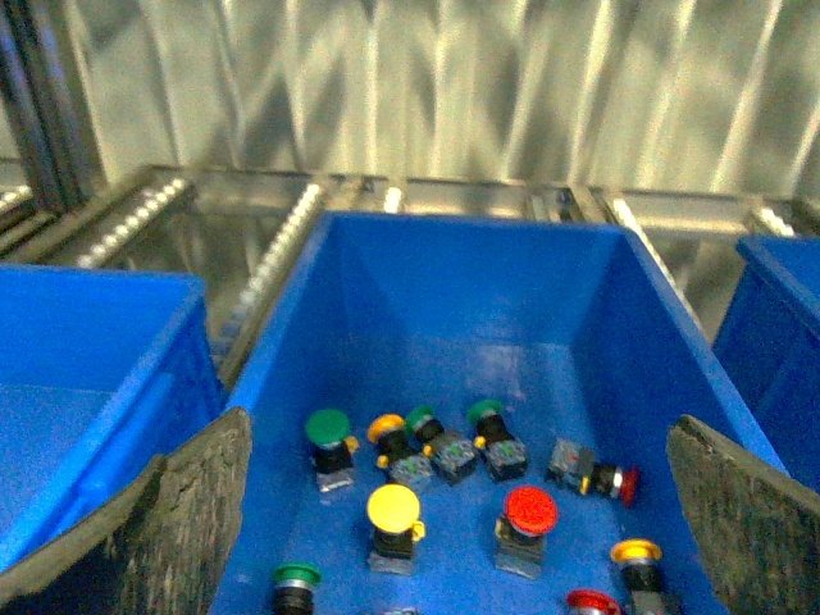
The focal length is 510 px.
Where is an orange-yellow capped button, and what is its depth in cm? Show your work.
Pixel: (386, 427)
Opposite edges: (367, 435), (400, 417)
Span in the image = √((400 - 367)² + (435 - 417)²) = 38 px
True span ≈ 3.8 cm
Distance = focal length × true span / span in the image = 510 × 3.8 / 38 = 51.0 cm
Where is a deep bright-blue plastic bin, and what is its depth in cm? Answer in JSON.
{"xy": [301, 322], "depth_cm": 46.5}
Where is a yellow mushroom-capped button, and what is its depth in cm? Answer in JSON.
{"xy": [393, 509], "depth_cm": 40.3}
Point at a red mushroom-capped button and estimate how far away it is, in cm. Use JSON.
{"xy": [528, 511], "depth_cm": 40.3}
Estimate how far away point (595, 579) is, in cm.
41.1
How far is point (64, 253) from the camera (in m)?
0.848
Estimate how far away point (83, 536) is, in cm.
6.7
